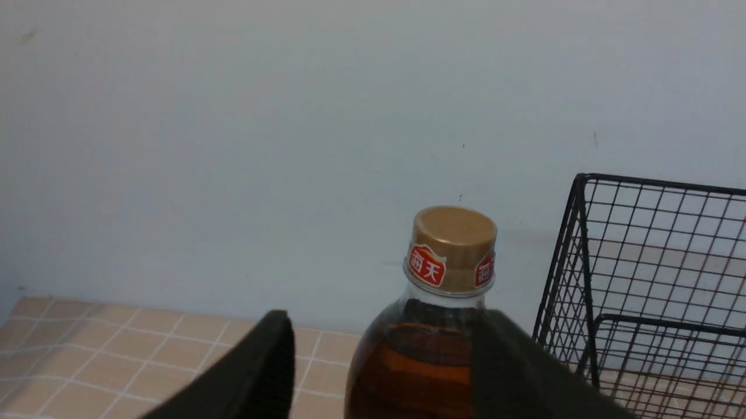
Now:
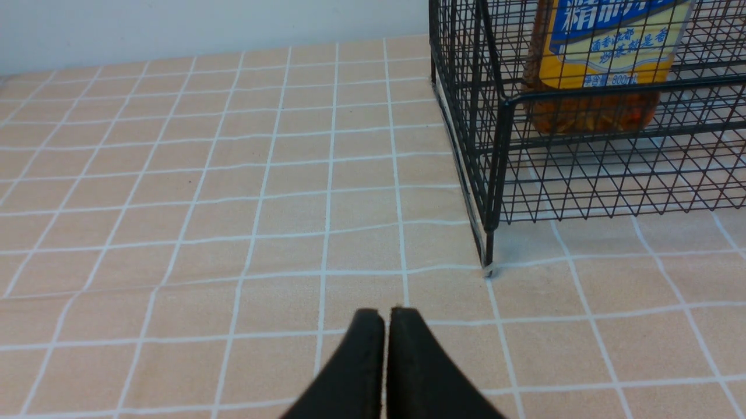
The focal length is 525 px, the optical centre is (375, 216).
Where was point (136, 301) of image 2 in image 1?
out of view
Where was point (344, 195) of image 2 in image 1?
out of view
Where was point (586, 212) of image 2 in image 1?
out of view
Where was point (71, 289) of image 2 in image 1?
out of view
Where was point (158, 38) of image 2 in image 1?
[242, 308]
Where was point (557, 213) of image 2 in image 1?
out of view
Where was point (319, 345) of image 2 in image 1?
out of view
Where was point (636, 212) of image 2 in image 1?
out of view
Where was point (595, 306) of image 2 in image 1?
out of view
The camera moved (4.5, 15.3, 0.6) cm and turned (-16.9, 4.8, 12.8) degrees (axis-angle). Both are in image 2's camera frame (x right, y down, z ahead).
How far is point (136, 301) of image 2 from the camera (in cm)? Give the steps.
Same point in image 1: out of view, so can't triangulate
Depth by eye ≈ 30.4 cm
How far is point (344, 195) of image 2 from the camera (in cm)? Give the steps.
Same point in image 1: out of view, so can't triangulate
Depth by eye ≈ 36.7 cm
